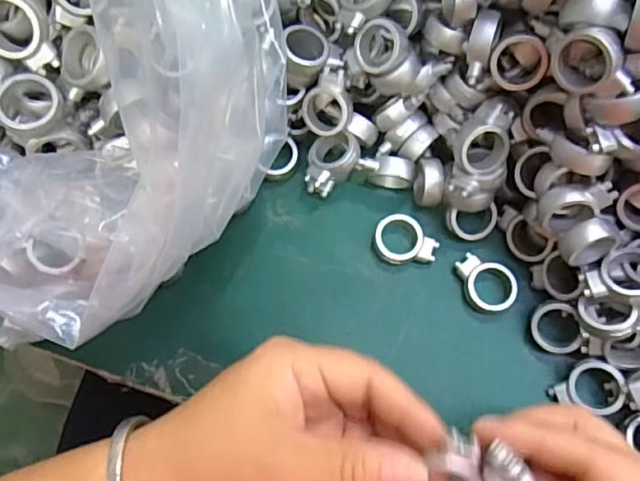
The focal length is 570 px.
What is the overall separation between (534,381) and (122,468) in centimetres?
20.2

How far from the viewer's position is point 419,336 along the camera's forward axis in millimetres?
298

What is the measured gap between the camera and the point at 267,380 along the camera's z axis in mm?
221

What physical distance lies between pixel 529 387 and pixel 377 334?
0.269 ft

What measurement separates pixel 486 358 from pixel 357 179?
4.71 inches

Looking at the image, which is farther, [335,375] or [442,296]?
[442,296]

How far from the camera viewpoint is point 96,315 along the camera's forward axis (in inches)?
8.96

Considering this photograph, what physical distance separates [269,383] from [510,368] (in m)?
0.141

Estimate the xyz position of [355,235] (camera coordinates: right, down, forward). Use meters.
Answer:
(0.020, -0.003, 0.314)

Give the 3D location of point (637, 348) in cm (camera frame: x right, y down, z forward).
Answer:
(15.7, 5.4, 28.0)

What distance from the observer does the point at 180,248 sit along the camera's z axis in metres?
0.216

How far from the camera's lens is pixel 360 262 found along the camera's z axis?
310 mm

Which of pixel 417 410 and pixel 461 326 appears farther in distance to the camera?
pixel 461 326

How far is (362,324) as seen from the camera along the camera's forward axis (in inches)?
11.83

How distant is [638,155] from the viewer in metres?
0.239

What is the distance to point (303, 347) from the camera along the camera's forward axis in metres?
0.233

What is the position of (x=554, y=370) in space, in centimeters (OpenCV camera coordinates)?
(12.1, 6.7, 29.1)

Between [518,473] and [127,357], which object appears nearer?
[518,473]

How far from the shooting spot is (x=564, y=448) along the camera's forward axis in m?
0.212

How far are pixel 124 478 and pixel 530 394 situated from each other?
0.198 meters

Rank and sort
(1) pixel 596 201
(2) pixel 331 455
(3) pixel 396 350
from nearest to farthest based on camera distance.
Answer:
(2) pixel 331 455 < (1) pixel 596 201 < (3) pixel 396 350

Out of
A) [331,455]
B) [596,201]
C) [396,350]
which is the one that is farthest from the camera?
[396,350]
